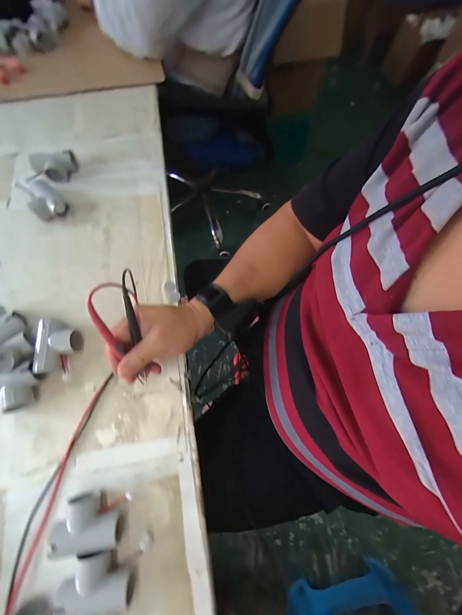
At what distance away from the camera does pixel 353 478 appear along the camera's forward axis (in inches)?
11.07

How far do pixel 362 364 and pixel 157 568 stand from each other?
337 mm

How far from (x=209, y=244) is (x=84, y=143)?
801 mm

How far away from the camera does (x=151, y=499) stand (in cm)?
32.0

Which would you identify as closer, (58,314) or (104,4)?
(58,314)

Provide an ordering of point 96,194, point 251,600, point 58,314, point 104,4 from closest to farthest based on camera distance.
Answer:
point 58,314
point 96,194
point 104,4
point 251,600

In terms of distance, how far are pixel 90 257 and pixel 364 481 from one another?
1.637 feet

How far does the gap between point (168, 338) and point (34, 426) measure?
23.0cm

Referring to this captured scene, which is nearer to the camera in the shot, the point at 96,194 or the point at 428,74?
the point at 96,194

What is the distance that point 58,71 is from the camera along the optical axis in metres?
0.574

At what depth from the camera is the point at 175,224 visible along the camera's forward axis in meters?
1.268

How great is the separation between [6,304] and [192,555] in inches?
17.09

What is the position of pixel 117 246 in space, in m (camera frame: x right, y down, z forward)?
(-0.198, -0.106, 0.441)

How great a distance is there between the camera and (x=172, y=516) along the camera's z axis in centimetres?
32.0

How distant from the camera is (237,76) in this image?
0.707 m

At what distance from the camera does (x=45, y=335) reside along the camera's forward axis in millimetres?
361

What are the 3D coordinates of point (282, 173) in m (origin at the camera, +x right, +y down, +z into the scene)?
(0.283, -0.739, 1.383)

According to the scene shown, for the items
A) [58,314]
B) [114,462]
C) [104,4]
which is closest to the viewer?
[114,462]

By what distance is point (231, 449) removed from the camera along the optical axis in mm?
464

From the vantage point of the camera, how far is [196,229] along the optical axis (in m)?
1.294

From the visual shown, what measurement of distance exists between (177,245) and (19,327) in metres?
0.943

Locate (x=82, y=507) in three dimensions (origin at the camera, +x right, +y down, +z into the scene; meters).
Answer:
(-0.171, 0.229, 0.288)
